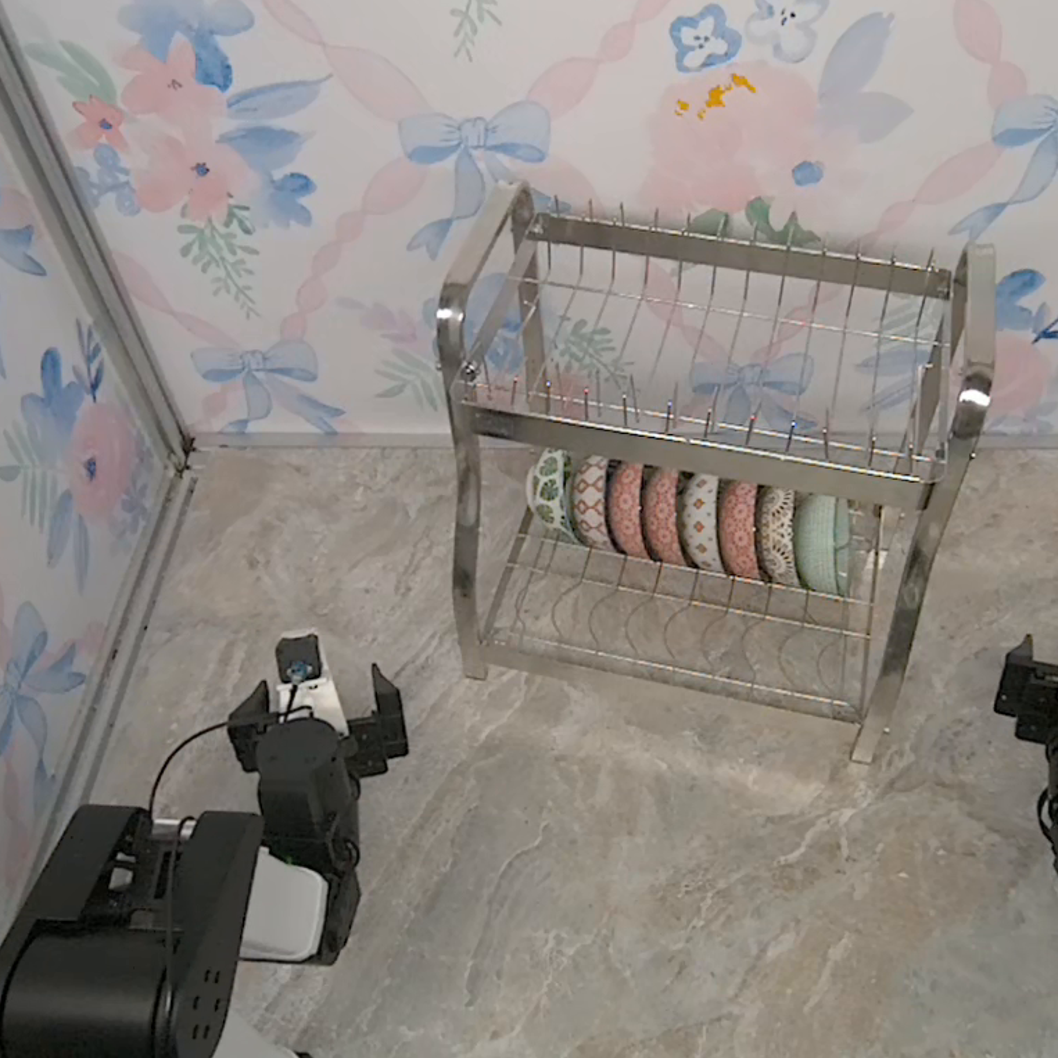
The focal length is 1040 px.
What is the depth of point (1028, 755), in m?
0.974
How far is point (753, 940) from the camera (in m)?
0.869
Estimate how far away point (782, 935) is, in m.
0.871
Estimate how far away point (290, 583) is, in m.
1.101
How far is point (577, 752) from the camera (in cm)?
98.0
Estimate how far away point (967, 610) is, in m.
1.084
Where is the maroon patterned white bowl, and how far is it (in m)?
(777, 504), 1.007 m
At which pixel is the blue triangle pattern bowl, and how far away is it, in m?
(592, 513), 1.026 m
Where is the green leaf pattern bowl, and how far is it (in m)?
(549, 488), 1.026 m
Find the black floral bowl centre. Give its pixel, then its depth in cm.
(624, 491), 102.1 cm
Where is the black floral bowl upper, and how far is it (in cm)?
(736, 515), 100.1 cm
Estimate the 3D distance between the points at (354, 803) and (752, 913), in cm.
34.8
